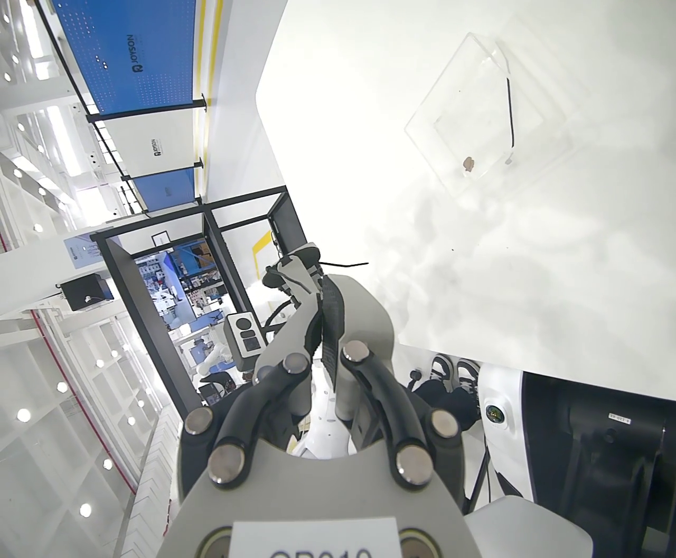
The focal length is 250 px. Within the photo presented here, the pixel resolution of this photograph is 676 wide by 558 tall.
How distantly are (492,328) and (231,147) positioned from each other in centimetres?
321.9

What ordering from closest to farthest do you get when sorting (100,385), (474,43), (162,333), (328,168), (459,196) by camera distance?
(474,43) → (459,196) → (328,168) → (162,333) → (100,385)

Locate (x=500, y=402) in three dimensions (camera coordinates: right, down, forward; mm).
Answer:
(448, 325, 634)

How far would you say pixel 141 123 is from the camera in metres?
2.848

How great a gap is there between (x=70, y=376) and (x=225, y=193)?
3409 millimetres

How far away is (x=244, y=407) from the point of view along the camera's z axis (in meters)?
0.071

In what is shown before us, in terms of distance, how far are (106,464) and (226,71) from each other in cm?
530.6

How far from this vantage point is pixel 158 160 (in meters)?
3.571

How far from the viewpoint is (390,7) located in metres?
0.252

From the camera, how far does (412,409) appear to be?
0.231 ft

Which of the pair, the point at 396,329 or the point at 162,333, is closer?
the point at 396,329

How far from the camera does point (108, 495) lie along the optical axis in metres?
3.163

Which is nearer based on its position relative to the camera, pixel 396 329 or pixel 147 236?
pixel 396 329

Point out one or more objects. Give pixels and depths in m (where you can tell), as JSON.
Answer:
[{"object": "tray", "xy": [464, 84], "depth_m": 0.227}, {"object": "strand", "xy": [346, 265]}]

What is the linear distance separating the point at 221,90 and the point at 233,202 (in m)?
2.223

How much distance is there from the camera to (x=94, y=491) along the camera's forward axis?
299.6cm

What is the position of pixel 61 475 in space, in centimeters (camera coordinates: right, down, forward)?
(-310.3, 228.5, 261.9)

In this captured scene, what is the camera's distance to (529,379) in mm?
553
